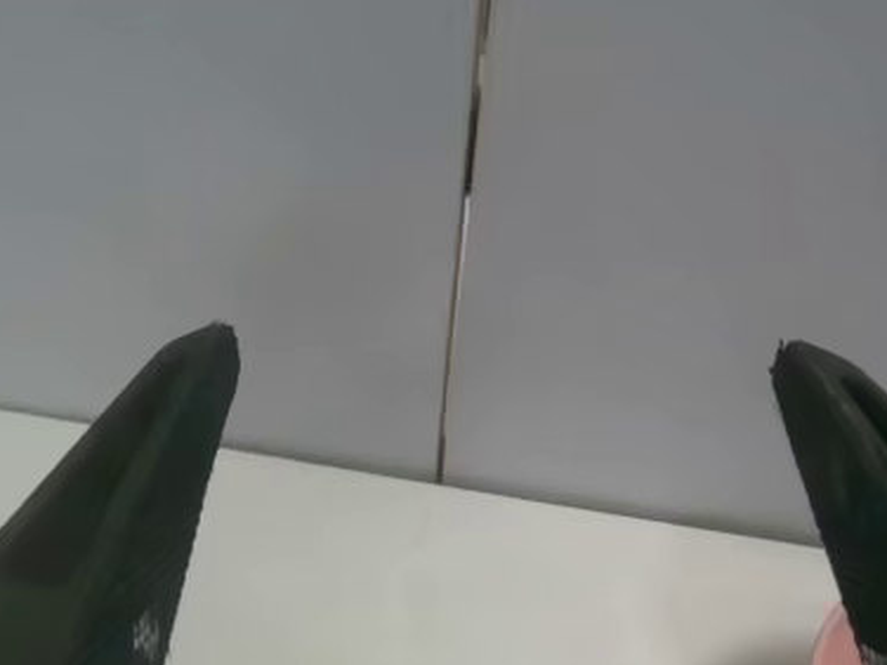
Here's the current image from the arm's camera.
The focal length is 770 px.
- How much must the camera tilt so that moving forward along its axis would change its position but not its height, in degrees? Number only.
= 39
